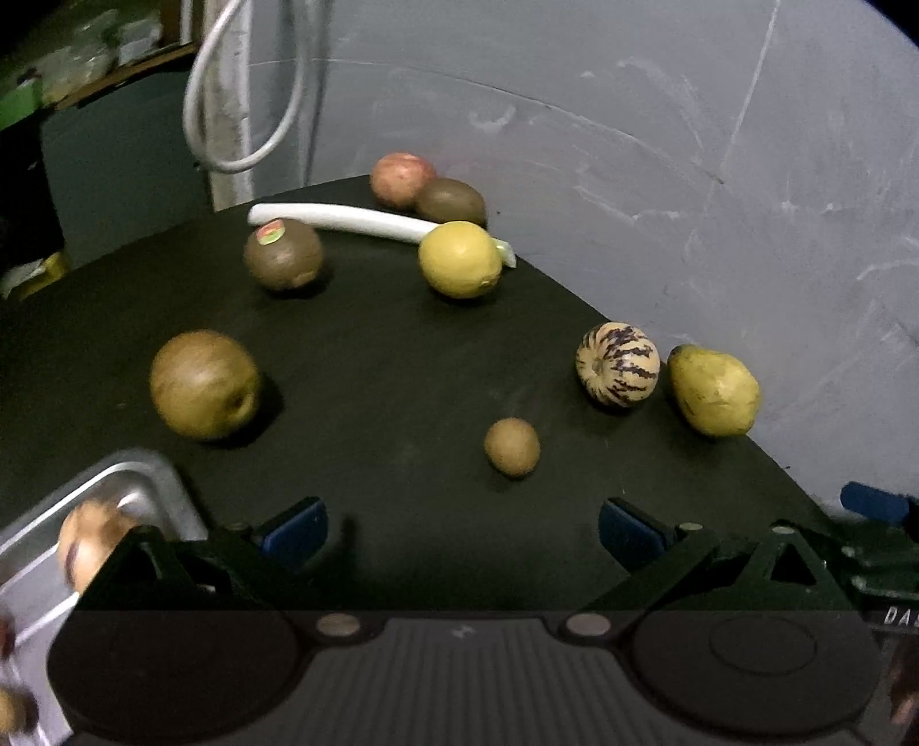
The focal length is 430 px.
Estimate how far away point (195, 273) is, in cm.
29.1
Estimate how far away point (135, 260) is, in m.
0.293
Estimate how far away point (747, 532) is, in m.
0.217
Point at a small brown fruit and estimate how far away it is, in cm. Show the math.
Location: (512, 448)
Opposite edges: (512, 417), (512, 478)
Size in the image = 478 − 417 = 61 px
True size ≈ 3.1 cm
Depth = focal length × true size / size in the image = 430 × 3.1 / 61 = 21.9 cm
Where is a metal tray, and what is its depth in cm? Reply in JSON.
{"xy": [138, 488], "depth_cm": 16.6}
